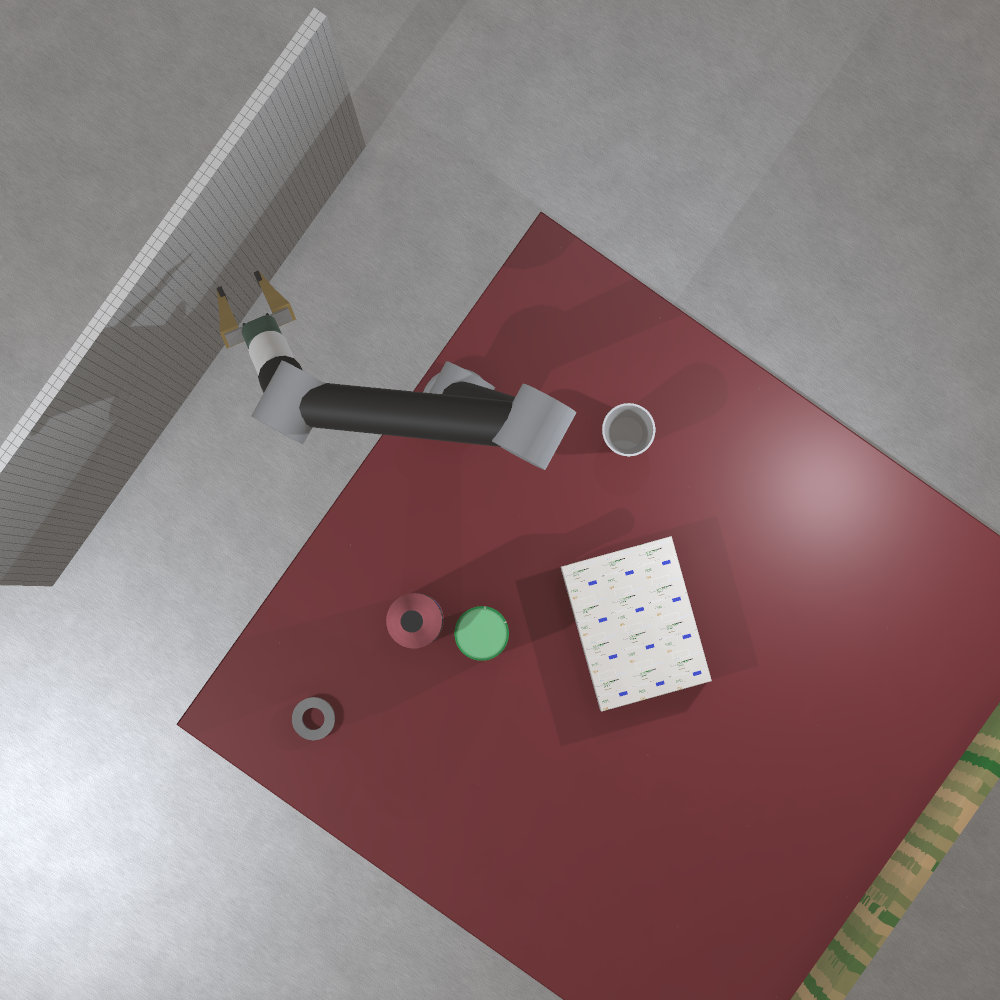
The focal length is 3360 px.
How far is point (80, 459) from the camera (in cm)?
503.7
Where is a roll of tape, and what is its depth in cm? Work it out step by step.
Position in the image: (325, 711)
Opposite edges: (292, 718), (334, 718)
Apparent span = 334 − 292 = 42 px
True span ≈ 6.0 cm
Distance from the camera = focal length × true span / apparent span = 3360 × 6.0 / 42 = 480.0 cm
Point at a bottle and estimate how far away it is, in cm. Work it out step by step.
Position in the image: (414, 620)
Opposite edges: (386, 620), (443, 620)
Apparent span = 443 − 386 = 57 px
True span ≈ 7.8 cm
Distance from the camera = focal length × true span / apparent span = 3360 × 7.8 / 57 = 459.8 cm
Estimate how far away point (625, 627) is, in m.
4.738
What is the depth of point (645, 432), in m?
4.779
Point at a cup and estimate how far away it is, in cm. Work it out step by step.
Position in the image: (628, 429)
Opposite edges: (602, 429), (654, 429)
Apparent span = 654 − 602 = 52 px
True span ≈ 7.7 cm
Distance from the camera = focal length × true span / apparent span = 3360 × 7.7 / 52 = 497.5 cm
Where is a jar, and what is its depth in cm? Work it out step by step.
Position in the image: (481, 633)
Opposite edges: (482, 606), (482, 660)
Apparent span = 660 − 606 = 54 px
True span ≈ 7.5 cm
Distance from the camera = focal length × true span / apparent span = 3360 × 7.5 / 54 = 466.7 cm
